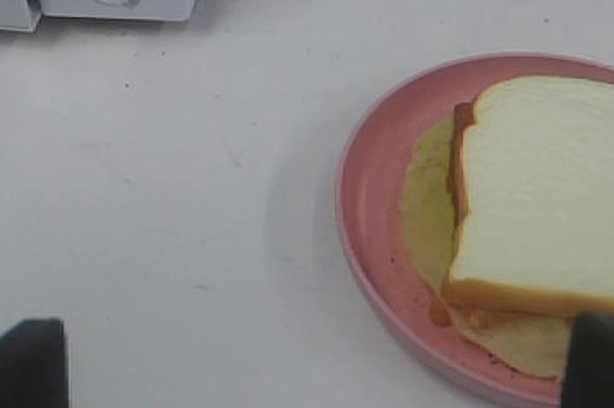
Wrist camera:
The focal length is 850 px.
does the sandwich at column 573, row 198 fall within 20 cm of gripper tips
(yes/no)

no

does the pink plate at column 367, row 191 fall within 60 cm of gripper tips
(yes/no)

yes

